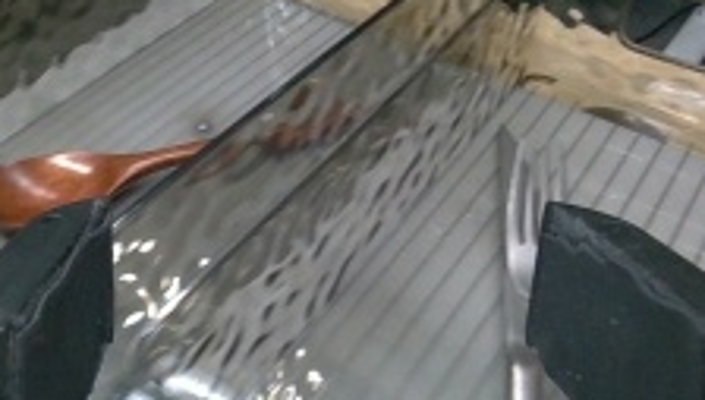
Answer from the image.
camera proximity the spot at pixel (64, 26) vs the spot at pixel (376, 275): the spot at pixel (376, 275)
range to the spot at pixel (1, 124): 307 mm
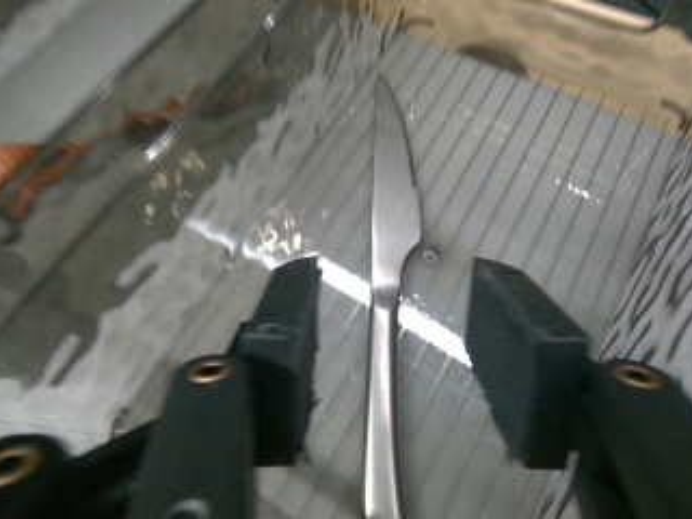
camera proximity the spot at pixel (563, 135) vs the knife seen at (386, 325): the knife seen at (386, 325)
range to the spot at pixel (59, 104): 249 mm
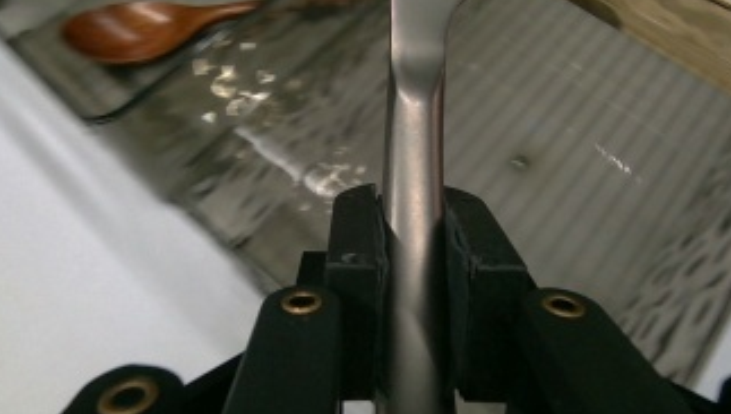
camera proximity the spot at pixel (270, 73) vs the spot at pixel (46, 240): the spot at pixel (46, 240)
range to the red-brown spoon seen at (155, 26): 251 mm
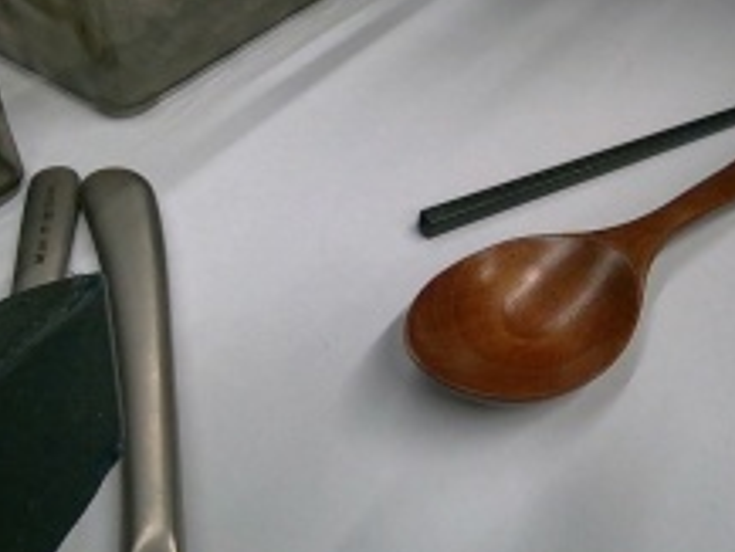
camera proximity the spot at pixel (611, 157) vs the spot at pixel (292, 492): the spot at pixel (292, 492)
range to the spoon seen at (540, 309): 170 mm
